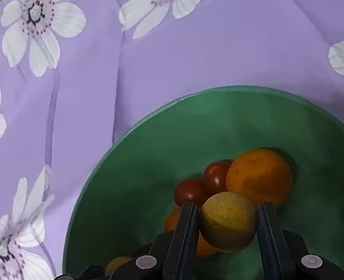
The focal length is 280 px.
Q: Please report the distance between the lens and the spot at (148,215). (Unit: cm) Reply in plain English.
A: The spot at (148,215) appears at a camera distance of 22.8 cm.
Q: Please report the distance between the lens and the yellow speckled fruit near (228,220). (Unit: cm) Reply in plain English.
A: The yellow speckled fruit near (228,220) appears at a camera distance of 10.2 cm.
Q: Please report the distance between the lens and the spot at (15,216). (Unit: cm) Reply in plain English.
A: The spot at (15,216) appears at a camera distance of 38.6 cm.
